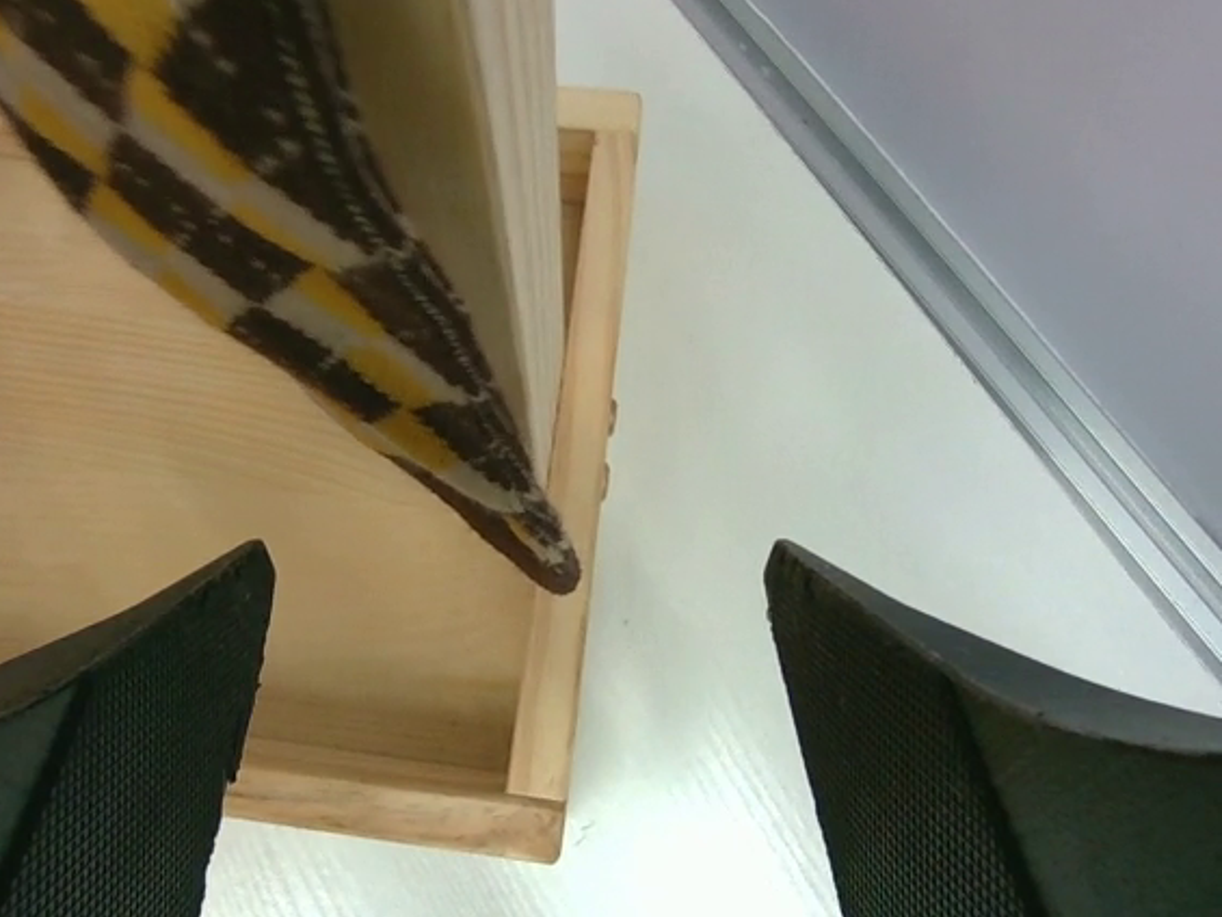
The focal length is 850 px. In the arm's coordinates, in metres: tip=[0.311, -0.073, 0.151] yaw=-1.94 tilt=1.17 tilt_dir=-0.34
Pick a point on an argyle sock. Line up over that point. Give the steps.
Argyle sock: at (249, 204)
Where the gripper would land: (519, 570)
Gap right in the picture: about -0.021 m
Gap up in the picture: about 0.023 m
Picture right, in the arm's axes = (cos(yaw), sin(yaw)) = (cos(-1.94), sin(-1.94)) = (-0.361, -0.933)
Picture up, in the arm's axes = (-sin(yaw), cos(yaw)) = (0.933, -0.361)
Move = gap right * picture right + gap up * picture up = -0.021 * (-0.361, -0.933) + 0.023 * (0.933, -0.361) = (0.029, 0.011) m
Target = tip + move = (0.311, -0.073) + (0.029, 0.011) = (0.340, -0.062) m
Length of the move = sqrt(0.029^2 + 0.011^2) = 0.031 m
Lined up before the move (within 0.02 m)? 0.031 >= 0.02, so no
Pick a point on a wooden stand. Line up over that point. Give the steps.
Wooden stand: at (455, 139)
Where the gripper would land: (519, 570)
Gap right in the picture: about 0.000 m
Gap up in the picture: about 0.025 m
Picture right, in the arm's axes = (cos(yaw), sin(yaw)) = (cos(-1.94), sin(-1.94)) = (-0.361, -0.933)
Picture up, in the arm's axes = (-sin(yaw), cos(yaw)) = (0.933, -0.361)
Move = gap right * picture right + gap up * picture up = 0.000 * (-0.361, -0.933) + 0.025 * (0.933, -0.361) = (0.023, -0.009) m
Target = tip + move = (0.311, -0.073) + (0.023, -0.009) = (0.334, -0.082) m
Length of the move = sqrt(0.023^2 + (-0.009)^2) = 0.025 m
Lined up before the move (within 0.02 m)? 0.025 >= 0.02, so no
